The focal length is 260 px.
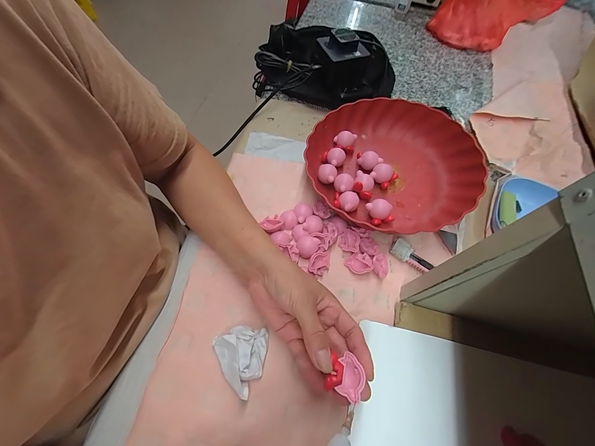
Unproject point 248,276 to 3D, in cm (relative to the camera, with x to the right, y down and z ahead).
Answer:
(-5.4, 5.8, 28.1)

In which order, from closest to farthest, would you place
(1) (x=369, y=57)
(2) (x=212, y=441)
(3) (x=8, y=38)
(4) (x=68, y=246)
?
(3) (x=8, y=38), (4) (x=68, y=246), (2) (x=212, y=441), (1) (x=369, y=57)

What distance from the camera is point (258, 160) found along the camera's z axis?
16.23 inches

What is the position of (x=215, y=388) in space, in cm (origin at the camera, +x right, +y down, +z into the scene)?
(-8.6, 17.3, 26.9)

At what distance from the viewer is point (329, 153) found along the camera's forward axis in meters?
0.406

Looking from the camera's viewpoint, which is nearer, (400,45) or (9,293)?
(9,293)

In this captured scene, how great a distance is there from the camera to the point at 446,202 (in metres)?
0.372

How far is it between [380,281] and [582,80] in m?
0.714

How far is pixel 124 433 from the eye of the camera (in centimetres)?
24.7

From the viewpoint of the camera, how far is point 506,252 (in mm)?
175

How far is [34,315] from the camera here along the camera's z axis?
0.178 metres

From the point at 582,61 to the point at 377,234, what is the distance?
68.4 centimetres

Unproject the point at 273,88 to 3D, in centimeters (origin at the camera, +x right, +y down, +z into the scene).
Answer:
(-4.6, -25.8, 49.3)

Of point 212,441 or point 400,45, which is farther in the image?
point 400,45

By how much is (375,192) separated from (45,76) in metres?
0.371

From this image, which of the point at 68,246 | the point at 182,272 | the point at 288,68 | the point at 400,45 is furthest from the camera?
the point at 400,45

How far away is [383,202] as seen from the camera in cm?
35.6

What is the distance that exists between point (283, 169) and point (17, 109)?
0.960 feet

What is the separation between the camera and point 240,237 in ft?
0.945

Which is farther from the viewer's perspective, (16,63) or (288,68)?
(288,68)

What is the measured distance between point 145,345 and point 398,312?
0.289 m

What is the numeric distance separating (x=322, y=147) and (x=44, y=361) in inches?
15.04

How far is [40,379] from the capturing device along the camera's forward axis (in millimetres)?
183
